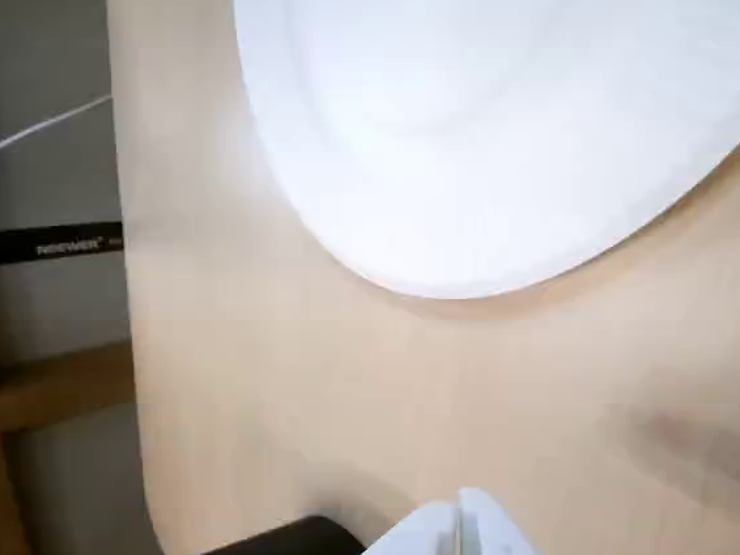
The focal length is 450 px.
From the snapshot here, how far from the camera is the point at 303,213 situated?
0.18 m

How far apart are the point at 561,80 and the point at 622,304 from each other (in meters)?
0.06

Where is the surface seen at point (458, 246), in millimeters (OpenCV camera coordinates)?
(25, -9, 133)

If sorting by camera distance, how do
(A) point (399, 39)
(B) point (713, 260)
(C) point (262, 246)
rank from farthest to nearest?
1. (C) point (262, 246)
2. (A) point (399, 39)
3. (B) point (713, 260)

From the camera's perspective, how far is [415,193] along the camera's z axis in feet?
0.46

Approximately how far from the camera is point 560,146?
0.11 meters

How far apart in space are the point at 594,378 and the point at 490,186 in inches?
2.24

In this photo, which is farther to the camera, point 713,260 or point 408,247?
point 408,247

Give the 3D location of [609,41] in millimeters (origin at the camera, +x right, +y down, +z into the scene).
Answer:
(51, -51, 104)

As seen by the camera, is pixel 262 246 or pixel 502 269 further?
pixel 262 246

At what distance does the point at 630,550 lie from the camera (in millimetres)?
119

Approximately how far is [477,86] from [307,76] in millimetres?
70

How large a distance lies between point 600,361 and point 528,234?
0.122 feet

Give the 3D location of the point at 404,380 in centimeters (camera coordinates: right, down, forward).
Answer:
(1.2, 3.7, 16.2)

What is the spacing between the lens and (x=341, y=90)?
0.16 metres

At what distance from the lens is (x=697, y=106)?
93mm

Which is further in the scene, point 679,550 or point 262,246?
point 262,246

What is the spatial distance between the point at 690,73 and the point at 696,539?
10.5 cm

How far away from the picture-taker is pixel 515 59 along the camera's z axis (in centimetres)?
11.8

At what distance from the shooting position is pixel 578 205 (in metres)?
0.11

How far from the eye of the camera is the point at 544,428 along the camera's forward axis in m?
0.13

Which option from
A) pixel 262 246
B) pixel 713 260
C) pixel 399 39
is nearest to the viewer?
pixel 713 260

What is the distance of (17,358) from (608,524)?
0.78 metres
